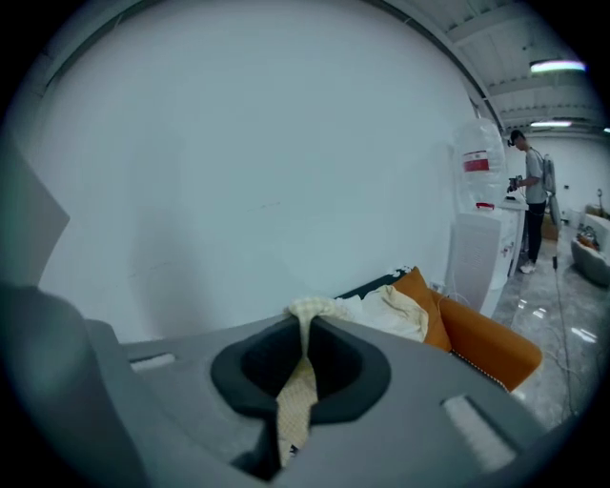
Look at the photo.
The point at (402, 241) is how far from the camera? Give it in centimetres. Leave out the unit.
56.7
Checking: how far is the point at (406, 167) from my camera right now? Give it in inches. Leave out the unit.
19.6
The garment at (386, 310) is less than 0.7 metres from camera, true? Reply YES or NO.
YES
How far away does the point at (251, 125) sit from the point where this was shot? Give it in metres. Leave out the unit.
0.321
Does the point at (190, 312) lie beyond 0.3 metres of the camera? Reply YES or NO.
YES
